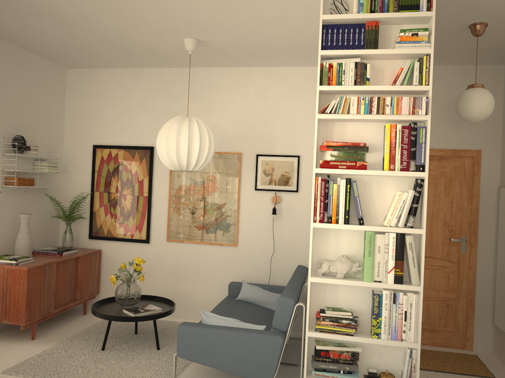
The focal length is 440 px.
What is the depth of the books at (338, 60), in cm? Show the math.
Edges: (321, 62), (360, 59)
Actual span: about 26.5 cm
Apparent span = sqrt((360 - 321)^2 + (62 - 59)^2) = 39 px
Distance = focal length * actual span / apparent span = 440 * 26.5 / 39 = 299.0 cm
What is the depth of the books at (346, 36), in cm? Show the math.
Edges: (346, 24), (345, 49)
Actual span: about 17.2 cm
Apparent span = sqrt((346 - 345)^2 + (49 - 24)^2) = 25 px
Distance = focal length * actual span / apparent span = 440 * 17.2 / 25 = 302.7 cm
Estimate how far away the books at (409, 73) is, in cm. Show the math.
Edges: (414, 59), (406, 85)
Actual span: about 17.7 cm
Apparent span = sqrt((414 - 406)^2 + (85 - 59)^2) = 27 px
Distance = focal length * actual span / apparent span = 440 * 17.7 / 27 = 288.4 cm
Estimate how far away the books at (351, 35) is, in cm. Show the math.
Edges: (351, 23), (350, 49)
Actual span: about 17.3 cm
Apparent span = sqrt((351 - 350)^2 + (49 - 23)^2) = 26 px
Distance = focal length * actual span / apparent span = 440 * 17.3 / 26 = 292.8 cm
